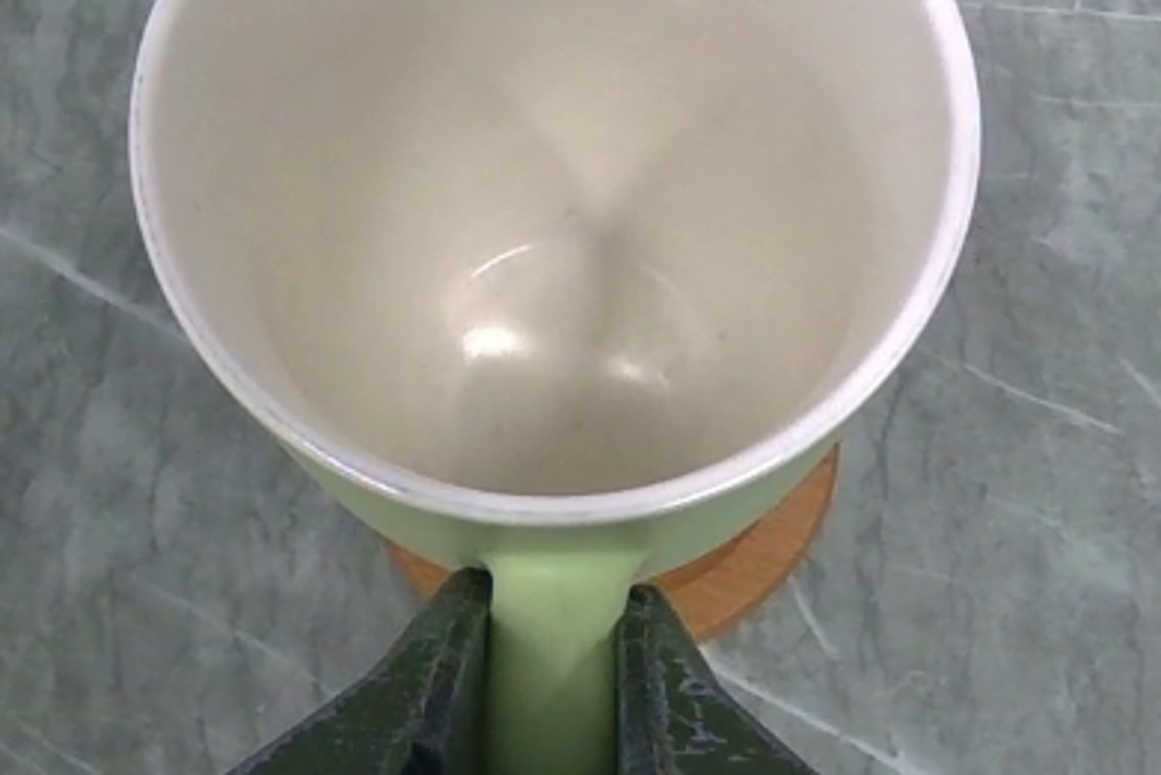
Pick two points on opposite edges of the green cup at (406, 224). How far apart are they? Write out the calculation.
Real span ≈ 7.4 cm
Edges: (136, 78), (825, 452)
Apparent span = √((825 - 136)² + (452 - 78)²) = 784 px
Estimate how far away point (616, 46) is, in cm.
16.0
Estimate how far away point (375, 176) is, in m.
0.162
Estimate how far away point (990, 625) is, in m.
0.234
